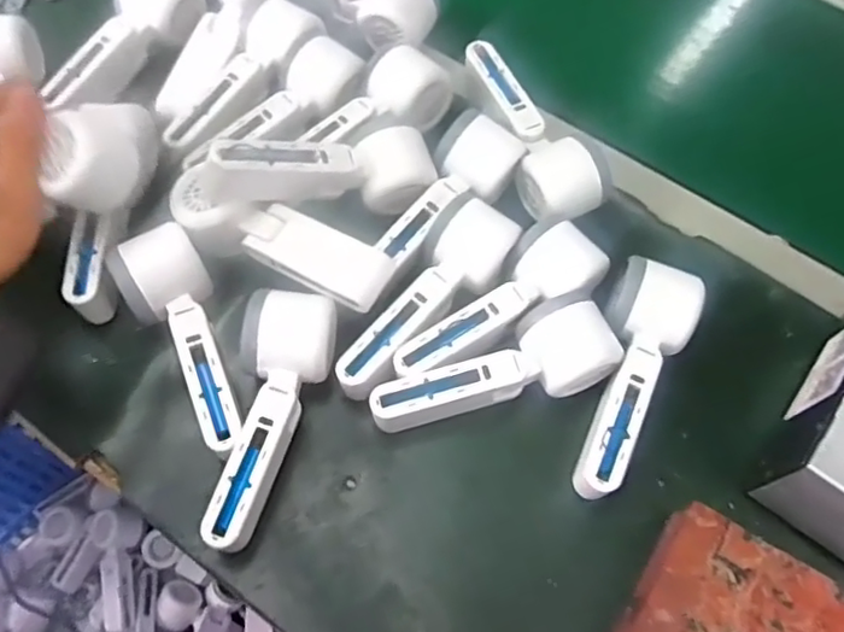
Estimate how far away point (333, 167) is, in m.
0.463
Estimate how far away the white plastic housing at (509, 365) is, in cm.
46.6
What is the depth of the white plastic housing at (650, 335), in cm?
46.1
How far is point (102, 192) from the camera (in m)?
0.439
